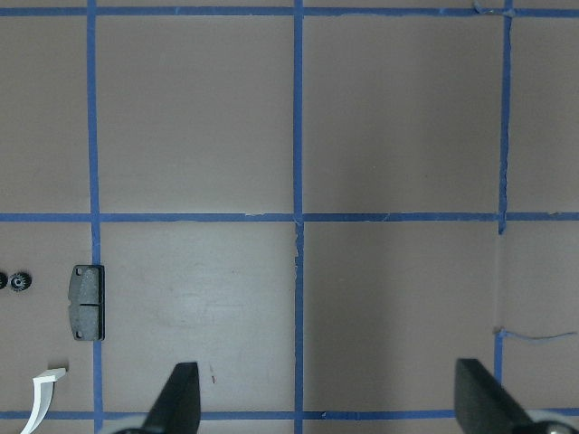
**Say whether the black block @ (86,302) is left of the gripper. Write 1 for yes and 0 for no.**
1

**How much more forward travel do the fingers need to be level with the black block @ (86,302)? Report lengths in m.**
Something like 0.320 m.

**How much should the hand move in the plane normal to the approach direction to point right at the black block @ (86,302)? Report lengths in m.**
Move 0.255 m to the left and 0.077 m down.

